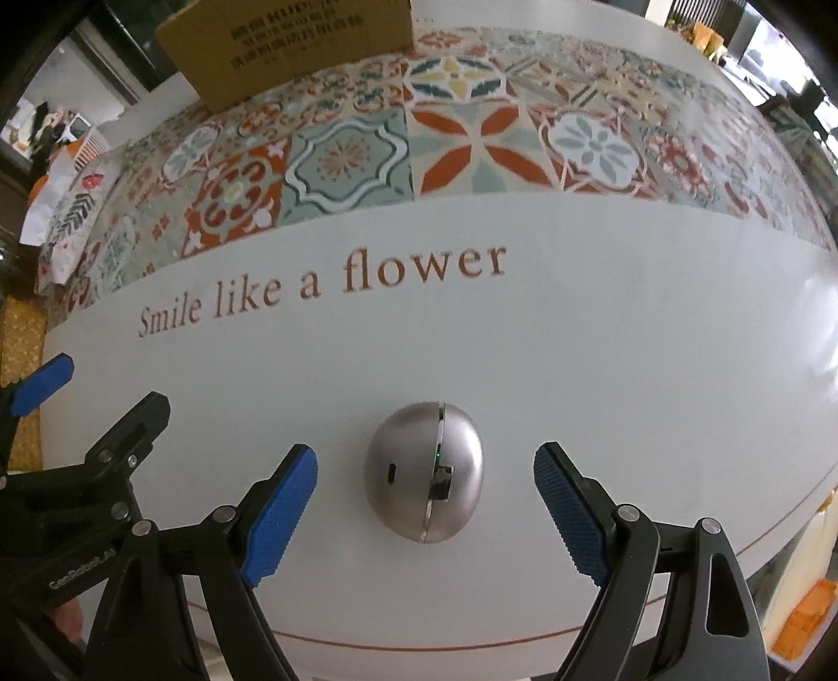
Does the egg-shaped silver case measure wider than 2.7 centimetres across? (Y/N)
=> Y.
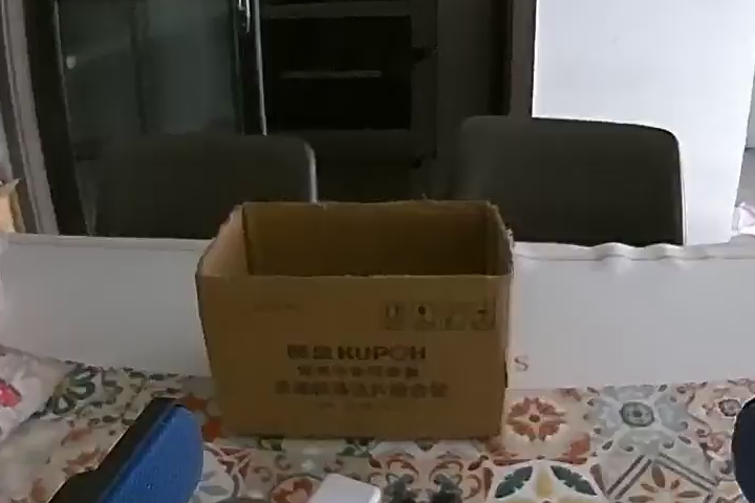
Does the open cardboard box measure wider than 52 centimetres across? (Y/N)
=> N.
